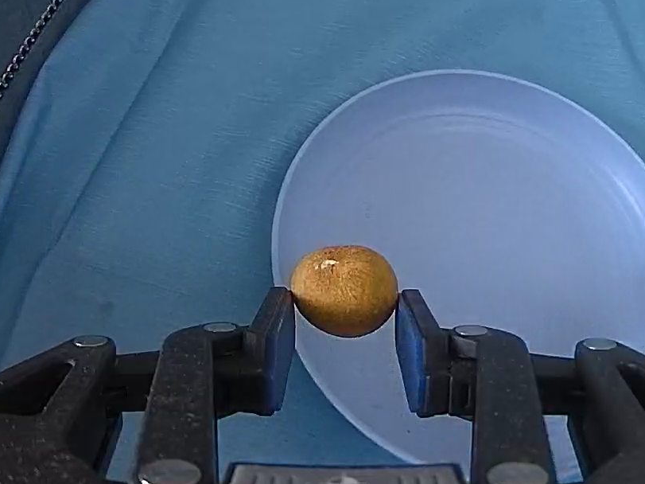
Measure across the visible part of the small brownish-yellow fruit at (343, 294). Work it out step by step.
True size ~ 2.3 cm
Endpoints: (343, 246), (343, 337)
Apparent size = 337 - 246 = 91 px
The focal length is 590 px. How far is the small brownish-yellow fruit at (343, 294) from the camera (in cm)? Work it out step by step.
Depth = focal length * true size / apparent size = 590 * 2.3 / 91 = 14.9 cm
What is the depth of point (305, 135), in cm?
28.7
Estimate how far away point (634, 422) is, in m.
0.068
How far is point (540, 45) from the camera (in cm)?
34.4
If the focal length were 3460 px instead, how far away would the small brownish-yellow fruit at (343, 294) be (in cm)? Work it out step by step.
Depth = focal length * true size / apparent size = 3460 * 2.3 / 91 = 87.5 cm
